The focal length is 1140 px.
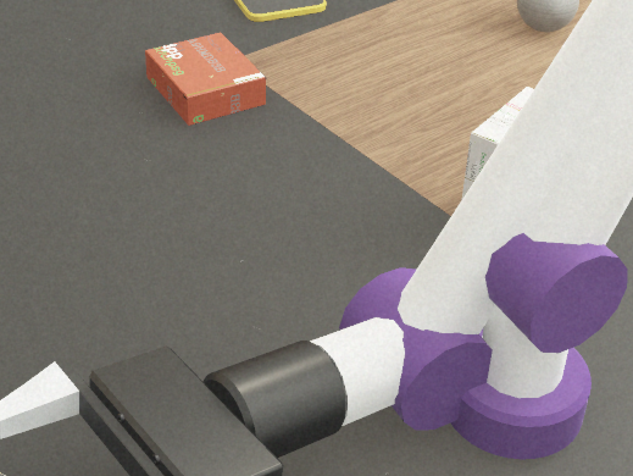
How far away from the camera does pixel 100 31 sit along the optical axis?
1018mm

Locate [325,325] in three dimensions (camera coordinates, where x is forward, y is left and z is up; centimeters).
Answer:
(73.4, -0.6, -5.6)

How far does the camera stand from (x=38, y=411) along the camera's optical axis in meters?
0.57

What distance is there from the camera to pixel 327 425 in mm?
595

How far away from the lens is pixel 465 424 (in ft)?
2.14

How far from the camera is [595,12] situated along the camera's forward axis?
0.55 metres

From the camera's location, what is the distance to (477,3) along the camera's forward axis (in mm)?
1087

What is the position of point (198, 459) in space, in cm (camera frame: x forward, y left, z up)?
(53.8, 5.5, -10.3)

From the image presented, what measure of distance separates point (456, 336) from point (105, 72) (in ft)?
1.53

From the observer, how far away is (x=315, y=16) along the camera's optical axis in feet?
3.46

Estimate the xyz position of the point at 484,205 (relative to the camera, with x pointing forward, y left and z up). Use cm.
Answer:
(59.3, -8.8, 1.7)

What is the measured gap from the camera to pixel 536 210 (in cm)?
58.3

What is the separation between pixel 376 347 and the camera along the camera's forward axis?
24.28 inches
